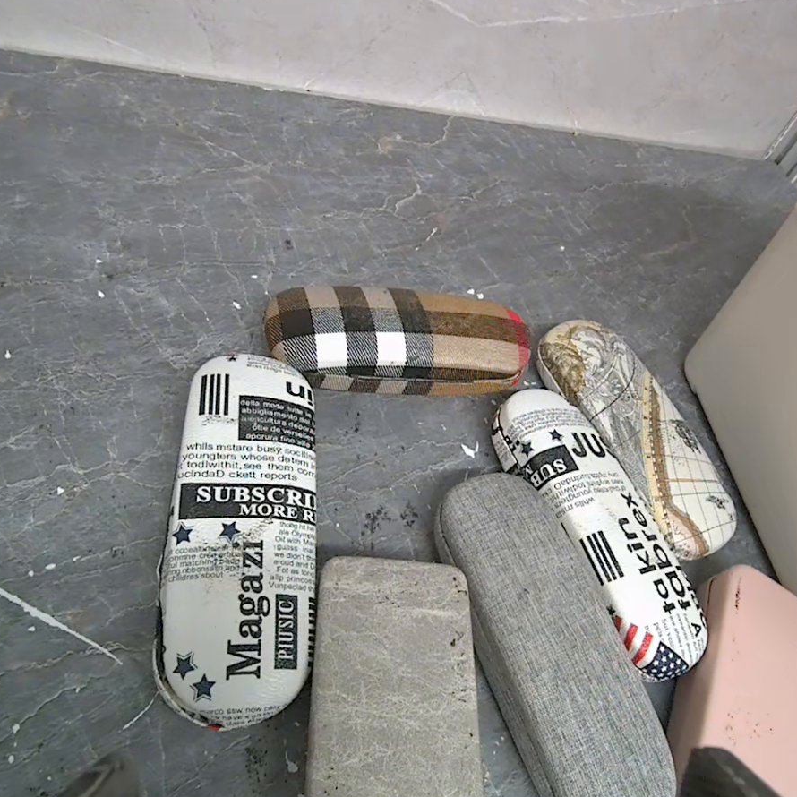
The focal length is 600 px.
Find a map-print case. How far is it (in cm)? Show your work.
Pixel: (635, 437)
Endpoints: (557, 324), (724, 545)
Size in the image = √((724 − 557)² + (545 − 324)²) = 277 px
Real size ≈ 15.9 cm
Depth = focal length × real size ÷ size in the image = 600 × 15.9 ÷ 277 = 34.4 cm
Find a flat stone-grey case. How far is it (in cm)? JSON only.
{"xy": [395, 690], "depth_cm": 23.6}
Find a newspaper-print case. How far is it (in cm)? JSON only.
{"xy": [598, 533], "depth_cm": 30.3}
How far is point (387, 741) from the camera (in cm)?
22.6
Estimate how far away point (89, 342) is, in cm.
32.0
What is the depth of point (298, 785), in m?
0.24
